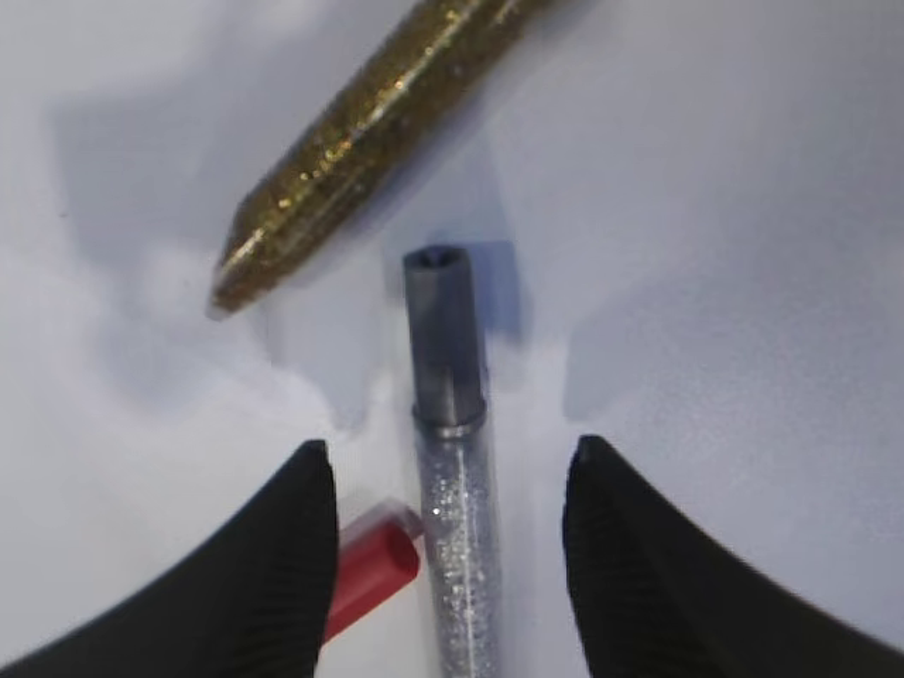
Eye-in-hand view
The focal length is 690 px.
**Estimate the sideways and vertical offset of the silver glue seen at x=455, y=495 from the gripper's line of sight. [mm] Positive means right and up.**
+1, -12

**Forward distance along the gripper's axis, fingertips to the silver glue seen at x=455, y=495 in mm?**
5

